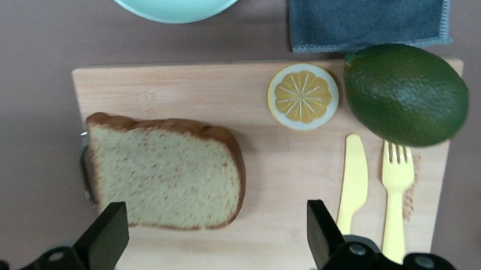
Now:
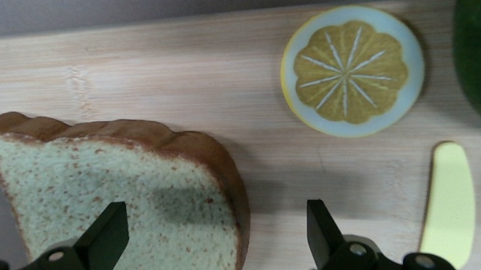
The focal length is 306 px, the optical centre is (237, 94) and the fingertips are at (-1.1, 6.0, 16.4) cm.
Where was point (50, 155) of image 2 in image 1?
[130, 138]
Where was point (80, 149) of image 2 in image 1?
[150, 135]
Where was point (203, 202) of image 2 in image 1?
[221, 166]
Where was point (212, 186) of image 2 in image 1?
[227, 156]
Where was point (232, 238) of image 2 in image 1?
[236, 189]
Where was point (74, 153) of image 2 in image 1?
[146, 137]
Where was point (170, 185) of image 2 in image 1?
[203, 156]
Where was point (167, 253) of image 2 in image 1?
[195, 200]
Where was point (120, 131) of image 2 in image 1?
[176, 124]
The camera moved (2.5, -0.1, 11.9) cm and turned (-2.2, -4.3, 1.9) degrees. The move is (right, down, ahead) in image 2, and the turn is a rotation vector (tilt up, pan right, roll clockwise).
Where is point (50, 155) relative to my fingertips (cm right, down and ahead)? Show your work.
Same point in image 1: (130, 138)
Lens distortion: small
With the camera's turn undone = (130, 138) rotated by (2.2, 4.3, -1.9) degrees = (157, 128)
Disparity in x = 157 − 50 = 107 px
Pixels from centre = 157 − 237 = -80 px
Depth = (focal length × move right − pixels from centre × move ahead) ÷ disparity = (306 × 2.5 − (-80) × 11.9) ÷ 107 = (765 − (-952)) ÷ 107 = 1717 ÷ 107 = 16.0 cm
Right of the camera ≈ -9.9 cm
Down from the camera ≈ 3.3 cm
Offset = (right, down, depth) − fingertips = (-9.9, 3.3, 16.0) − (-1.1, 6.0, 16.4) = (-8.8, -2.7, -0.4) cm
Between the fingers? no
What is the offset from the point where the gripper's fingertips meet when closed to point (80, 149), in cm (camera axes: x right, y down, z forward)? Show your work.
Same point in image 1: (150, 135)
Lens distortion: small
With the camera's turn undone = (150, 135) rotated by (2.2, 4.3, -1.9) degrees = (176, 125)
Disparity in x = 176 − 80 = 96 px
Pixels from centre = 176 − 237 = -61 px
Depth = (focal length × move right − pixels from centre × move ahead) ÷ disparity = (306 × 2.5 − (-61) × 11.9) ÷ 96 = (765 − (-725.9)) ÷ 96 = 1490.9 ÷ 96 = 15.5 cm
Right of the camera = (x − centre x) × depth ÷ focal length = (80 − 237) × 15.5 ÷ 306 = -8.0 cm
Down from the camera = (y − centre y) × depth ÷ focal length = (149 − 94) × 15.5 ÷ 306 = 2.8 cm
Offset = (right, down, depth) − fingertips = (-8.0, 2.8, 15.5) − (-1.1, 6.0, 16.4) = (-6.9, -3.2, -0.9) cm
Between the fingers? no
